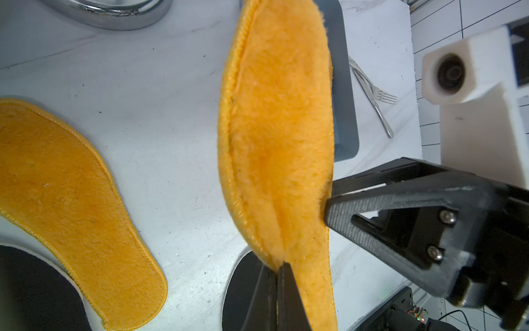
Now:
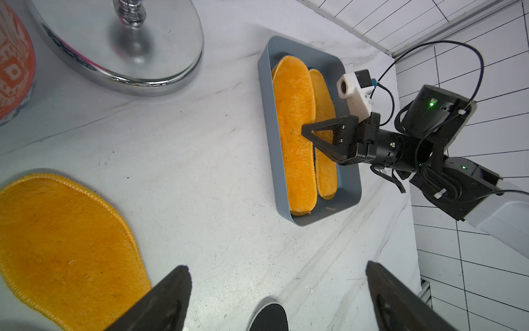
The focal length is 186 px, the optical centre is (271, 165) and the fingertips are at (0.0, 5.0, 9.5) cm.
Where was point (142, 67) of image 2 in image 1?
out of view
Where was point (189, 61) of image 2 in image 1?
out of view
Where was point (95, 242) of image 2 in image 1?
[68, 169]
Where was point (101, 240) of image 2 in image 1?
[74, 167]
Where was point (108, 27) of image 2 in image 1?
out of view
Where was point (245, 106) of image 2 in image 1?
[225, 49]
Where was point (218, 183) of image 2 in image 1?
[197, 126]
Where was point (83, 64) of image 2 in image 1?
out of view
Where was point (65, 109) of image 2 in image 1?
[28, 36]
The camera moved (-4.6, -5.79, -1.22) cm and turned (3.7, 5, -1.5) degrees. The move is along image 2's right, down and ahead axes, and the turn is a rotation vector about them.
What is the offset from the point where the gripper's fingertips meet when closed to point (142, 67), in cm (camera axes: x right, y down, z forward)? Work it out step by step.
In image 1: out of view, so can't triangulate
Estimated depth ≈ 19.3 cm
Right of the camera ≈ -13.4 cm
Down from the camera ≈ -9.5 cm
From the fingertips = (right, down, depth) - fingertips = (-13.4, -9.5, 19.3) - (0.0, 5.0, 9.5) = (-13.4, -14.5, 9.8) cm
If I closed now, would that point be between the fingertips? no
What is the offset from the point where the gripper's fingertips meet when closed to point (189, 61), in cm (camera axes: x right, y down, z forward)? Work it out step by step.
In image 1: out of view, so can't triangulate
Estimated depth ≈ 22.3 cm
Right of the camera ≈ -9.8 cm
Down from the camera ≈ -11.8 cm
From the fingertips = (right, down, depth) - fingertips = (-9.8, -11.8, 22.3) - (0.0, 5.0, 9.5) = (-9.8, -16.8, 12.8) cm
If I closed now, would that point be between the fingertips? no
